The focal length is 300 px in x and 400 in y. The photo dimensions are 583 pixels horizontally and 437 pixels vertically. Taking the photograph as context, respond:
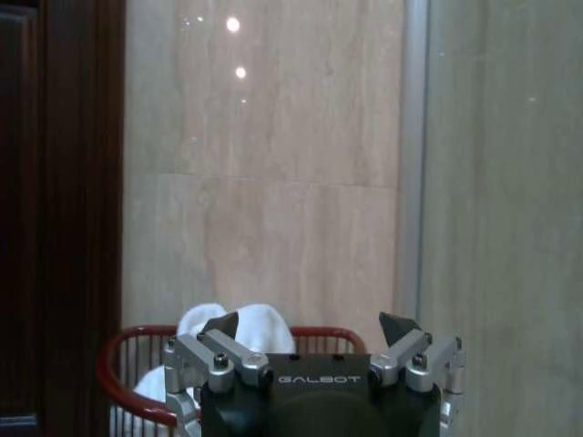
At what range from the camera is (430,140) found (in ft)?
1.87

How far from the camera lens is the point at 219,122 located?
53.8 cm

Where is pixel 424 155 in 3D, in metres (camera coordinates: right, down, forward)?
(0.247, -0.095, 0.558)

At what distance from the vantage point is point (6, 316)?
58.8 cm

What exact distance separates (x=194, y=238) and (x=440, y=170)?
0.50 meters

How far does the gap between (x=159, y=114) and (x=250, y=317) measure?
316 mm

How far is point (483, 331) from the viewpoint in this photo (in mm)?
625

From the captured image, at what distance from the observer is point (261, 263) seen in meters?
0.55

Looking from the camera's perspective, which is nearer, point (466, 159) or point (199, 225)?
point (199, 225)

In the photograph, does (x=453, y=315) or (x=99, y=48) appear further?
(x=453, y=315)

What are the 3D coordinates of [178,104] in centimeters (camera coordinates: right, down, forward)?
(-21.0, -15.9, 52.6)

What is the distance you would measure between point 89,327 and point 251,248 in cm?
29.0

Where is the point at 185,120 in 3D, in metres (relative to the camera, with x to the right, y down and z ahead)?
(-0.198, -0.137, 0.529)

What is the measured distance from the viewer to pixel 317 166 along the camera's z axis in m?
0.57

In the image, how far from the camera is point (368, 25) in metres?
0.58

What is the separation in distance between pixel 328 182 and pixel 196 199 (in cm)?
24.8

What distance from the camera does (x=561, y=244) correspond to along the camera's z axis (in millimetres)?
647

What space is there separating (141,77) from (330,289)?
0.45m

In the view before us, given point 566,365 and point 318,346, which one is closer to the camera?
point 318,346

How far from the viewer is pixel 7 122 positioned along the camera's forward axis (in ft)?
1.90
